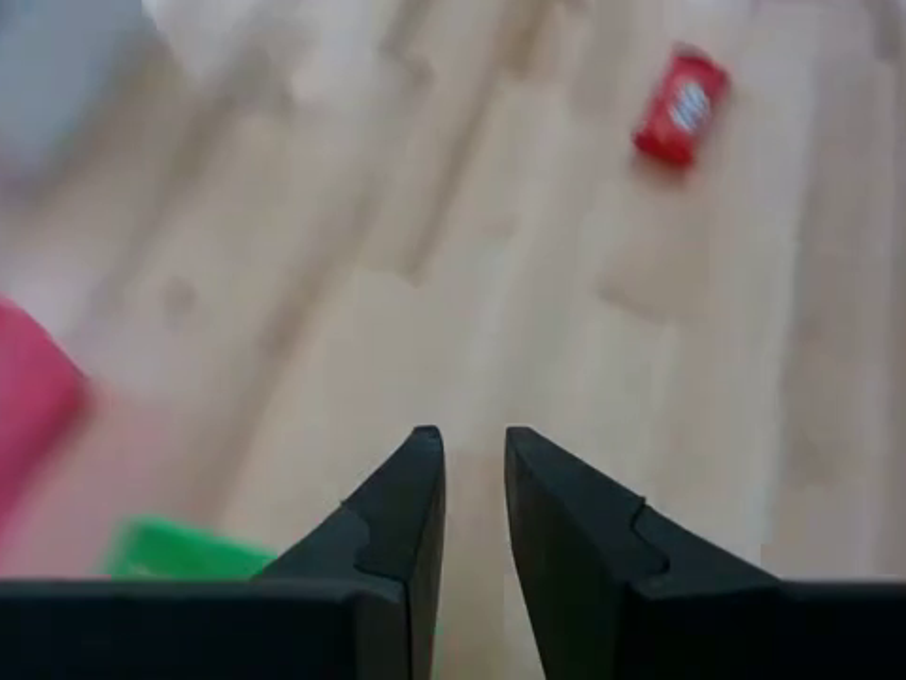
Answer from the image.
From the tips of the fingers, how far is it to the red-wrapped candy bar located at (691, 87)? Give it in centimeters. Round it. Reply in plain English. Looks like 32 centimeters.
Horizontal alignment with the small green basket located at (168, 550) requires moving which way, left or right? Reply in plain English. Pretty sure it's left.
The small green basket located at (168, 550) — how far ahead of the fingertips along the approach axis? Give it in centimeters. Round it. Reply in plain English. The small green basket located at (168, 550): 8 centimeters.
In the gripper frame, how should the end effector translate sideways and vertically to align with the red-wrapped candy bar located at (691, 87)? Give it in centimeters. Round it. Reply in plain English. The gripper should go 14 centimeters right and 8 centimeters up.
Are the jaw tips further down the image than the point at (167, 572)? No.
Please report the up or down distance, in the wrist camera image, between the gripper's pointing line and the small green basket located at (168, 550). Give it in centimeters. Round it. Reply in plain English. I'd say 9 centimeters down.
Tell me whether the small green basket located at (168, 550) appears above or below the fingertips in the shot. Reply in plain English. The small green basket located at (168, 550) appears below the fingertips in the shot.
